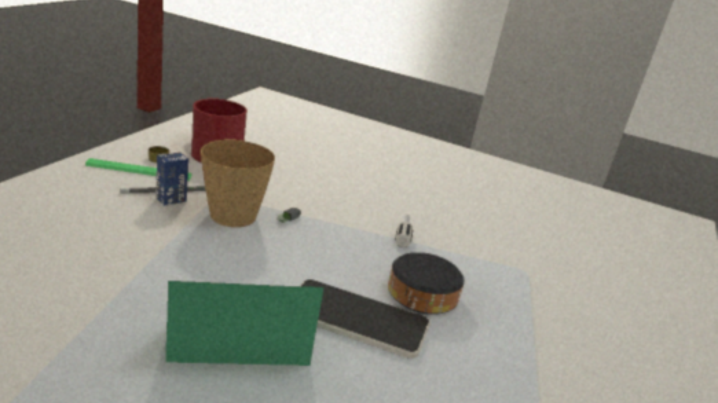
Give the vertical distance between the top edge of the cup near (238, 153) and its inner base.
8.7 cm.
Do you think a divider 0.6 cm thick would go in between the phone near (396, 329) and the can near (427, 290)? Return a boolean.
True
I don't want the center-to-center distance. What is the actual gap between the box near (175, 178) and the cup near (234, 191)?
2.9 cm.
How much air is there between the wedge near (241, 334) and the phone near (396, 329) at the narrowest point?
1.0 cm.
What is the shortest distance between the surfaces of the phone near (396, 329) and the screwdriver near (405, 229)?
14.1 cm.
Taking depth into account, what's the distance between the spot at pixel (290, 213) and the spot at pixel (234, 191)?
9.8 cm.
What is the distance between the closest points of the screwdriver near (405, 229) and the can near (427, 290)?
5.8 cm.
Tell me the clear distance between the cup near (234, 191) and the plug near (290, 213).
2.4 cm.
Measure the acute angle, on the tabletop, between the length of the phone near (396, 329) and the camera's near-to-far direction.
77°.
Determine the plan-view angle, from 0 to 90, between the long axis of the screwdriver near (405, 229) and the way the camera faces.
4°.
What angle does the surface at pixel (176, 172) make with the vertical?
0°.
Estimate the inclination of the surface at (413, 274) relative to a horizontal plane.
2°.
